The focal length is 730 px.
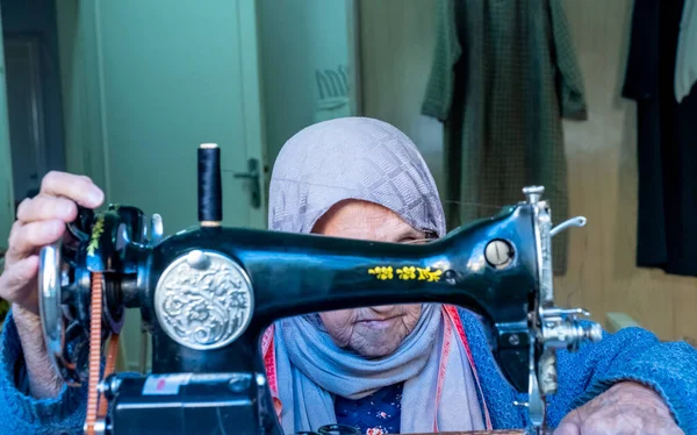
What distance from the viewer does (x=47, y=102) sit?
464 centimetres

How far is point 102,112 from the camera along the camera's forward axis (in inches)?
125

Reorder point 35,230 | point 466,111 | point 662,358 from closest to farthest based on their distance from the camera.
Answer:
1. point 35,230
2. point 662,358
3. point 466,111

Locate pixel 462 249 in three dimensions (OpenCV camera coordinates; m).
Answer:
(0.13, 0.04, 0.80)

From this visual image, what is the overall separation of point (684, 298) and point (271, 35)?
1940mm

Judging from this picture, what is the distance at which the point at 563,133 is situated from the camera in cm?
259

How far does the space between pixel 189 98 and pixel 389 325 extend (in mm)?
2138

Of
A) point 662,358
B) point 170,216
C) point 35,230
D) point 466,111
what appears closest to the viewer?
point 35,230

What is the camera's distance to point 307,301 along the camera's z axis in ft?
2.65

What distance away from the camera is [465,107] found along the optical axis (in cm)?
245

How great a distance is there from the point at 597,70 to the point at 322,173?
6.13 ft

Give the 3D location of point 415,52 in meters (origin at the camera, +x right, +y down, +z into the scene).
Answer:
(0.24, -0.59, 2.63)

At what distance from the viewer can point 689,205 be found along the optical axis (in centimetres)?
234

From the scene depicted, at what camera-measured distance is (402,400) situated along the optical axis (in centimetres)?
112

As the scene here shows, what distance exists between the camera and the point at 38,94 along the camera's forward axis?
4609 millimetres

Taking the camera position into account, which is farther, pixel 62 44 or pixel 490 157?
pixel 62 44

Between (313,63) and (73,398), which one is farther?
(313,63)

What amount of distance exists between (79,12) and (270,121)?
921 millimetres

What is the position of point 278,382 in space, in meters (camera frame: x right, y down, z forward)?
(-0.11, 0.25, 1.13)

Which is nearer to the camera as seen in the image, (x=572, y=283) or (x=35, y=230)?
(x=35, y=230)

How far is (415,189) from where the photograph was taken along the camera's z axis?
1.06 m

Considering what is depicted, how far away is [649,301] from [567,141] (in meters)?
0.64

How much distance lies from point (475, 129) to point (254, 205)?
1.01 metres
